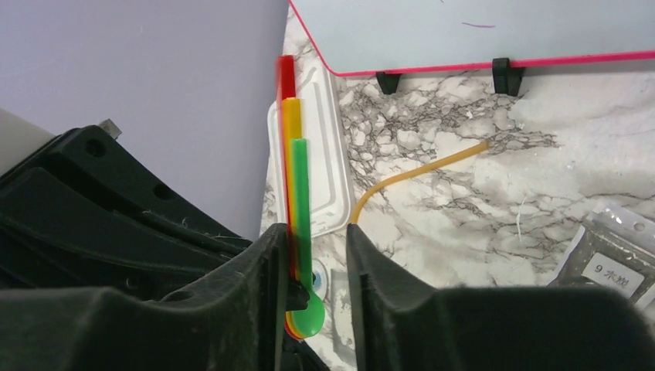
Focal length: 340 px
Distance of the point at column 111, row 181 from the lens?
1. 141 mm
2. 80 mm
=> 1. 141 mm
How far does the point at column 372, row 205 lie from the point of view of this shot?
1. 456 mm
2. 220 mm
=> 1. 456 mm
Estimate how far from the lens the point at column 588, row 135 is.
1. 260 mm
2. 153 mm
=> 1. 260 mm
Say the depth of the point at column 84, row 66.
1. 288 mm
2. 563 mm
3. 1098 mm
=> 2. 563 mm
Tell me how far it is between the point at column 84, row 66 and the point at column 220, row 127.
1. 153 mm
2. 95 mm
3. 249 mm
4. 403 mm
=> 3. 249 mm
